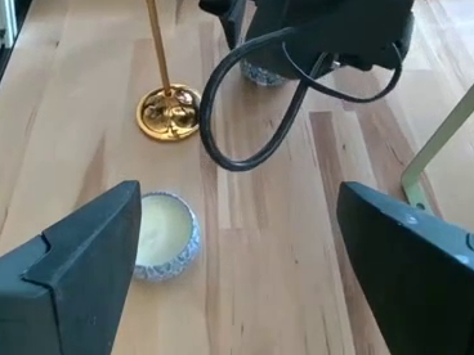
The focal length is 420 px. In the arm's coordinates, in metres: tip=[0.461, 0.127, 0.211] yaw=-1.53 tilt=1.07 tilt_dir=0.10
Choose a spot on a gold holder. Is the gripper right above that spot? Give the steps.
Gold holder: at (169, 104)
Spot straight below the gripper: below the image
Error right in the image ≈ -0.068 m
Error up in the image ≈ 0.212 m
Image right, in the arm's axes = (cos(yaw), sin(yaw)) = (cos(-1.53), sin(-1.53)) = (0.041, -0.999)
Image up, in the arm's axes = (-sin(yaw), cos(yaw)) = (0.999, 0.041)
Move = error right × image right + error up × image up = -0.068 × (0.041, -0.999) + 0.212 × (0.999, 0.041) = (0.209, 0.077) m
Goal = tip + move = (0.461, 0.127) + (0.209, 0.077) = (0.670, 0.204) m
Length of the move = √(0.209² + 0.077²) = 0.223 m
Lined up (within 0.02 m)? 0.223 ≥ 0.02, so no
